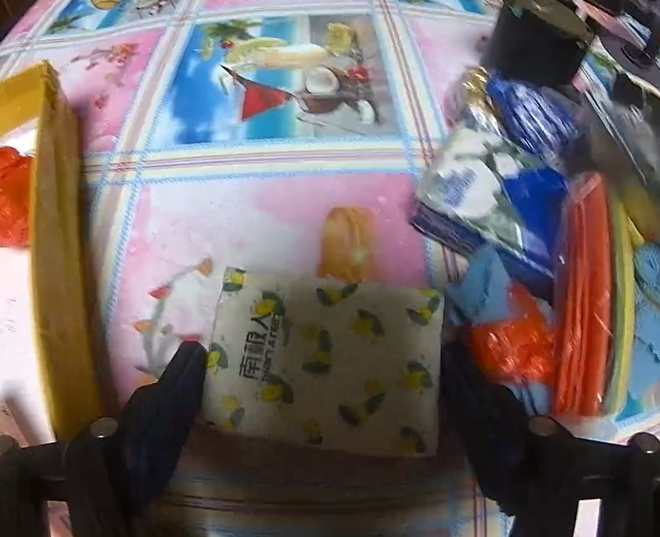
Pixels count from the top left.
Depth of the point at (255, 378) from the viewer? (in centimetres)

Maybe 11.0 centimetres.

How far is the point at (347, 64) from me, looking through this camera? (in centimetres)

Depth: 20.7 centimetres.

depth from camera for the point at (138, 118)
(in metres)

Around 0.188 metres.

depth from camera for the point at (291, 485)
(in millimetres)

About 119 millimetres.

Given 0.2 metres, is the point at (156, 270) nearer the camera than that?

yes

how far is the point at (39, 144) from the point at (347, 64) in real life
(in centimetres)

I get 17.1 centimetres.

